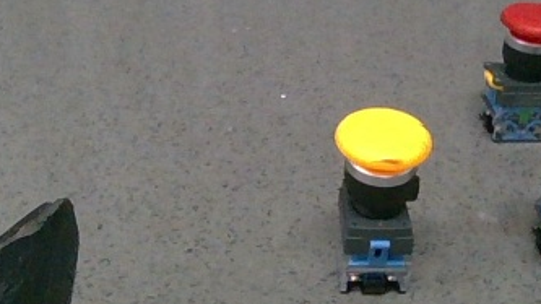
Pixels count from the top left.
1. Which direction, left or right, would a camera pan that heads toward the red-capped button at 536,23?
right
2. Wiping the photo from its right edge toward its left edge, which gets reached sooner, the yellow cap at 380,140 or the red-capped button at 536,23?
the red-capped button
3. To push the yellow cap at 380,140 off the nearer of the photo's left and right edges, which side of it do I poke, right or left?
left
4. Pulling a blind down over this picture from the top, which disappears first: the red-capped button at 536,23 or the yellow cap at 380,140?
the red-capped button
